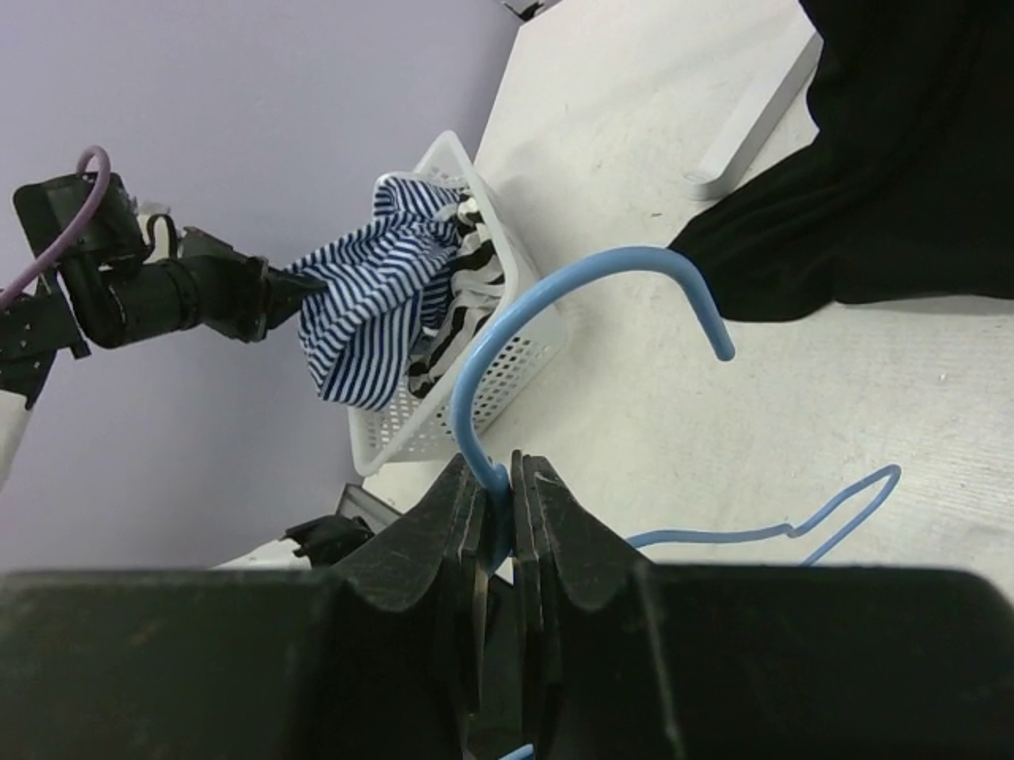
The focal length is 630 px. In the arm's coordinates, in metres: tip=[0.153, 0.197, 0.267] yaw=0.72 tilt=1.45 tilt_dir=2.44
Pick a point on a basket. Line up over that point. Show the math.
Basket: at (415, 431)
Going straight down, the gripper lands at: (931, 590)
Error right in the picture ≈ -0.338 m
Error up in the picture ≈ 0.176 m
Picture right, in the arm's axes = (cos(yaw), sin(yaw)) = (cos(0.72), sin(0.72)) = (0.752, 0.659)
Picture up, in the arm's axes = (-sin(yaw), cos(yaw)) = (-0.659, 0.752)
Move = error right × picture right + error up × picture up = -0.338 × (0.752, 0.659) + 0.176 × (-0.659, 0.752) = (-0.370, -0.090) m
Target = tip + move = (0.153, 0.197) + (-0.370, -0.090) = (-0.217, 0.107) m
Length of the move = √((-0.370)² + (-0.090)²) = 0.381 m
Lined up already (within 0.02 m)? 0.381 ≥ 0.02, so no
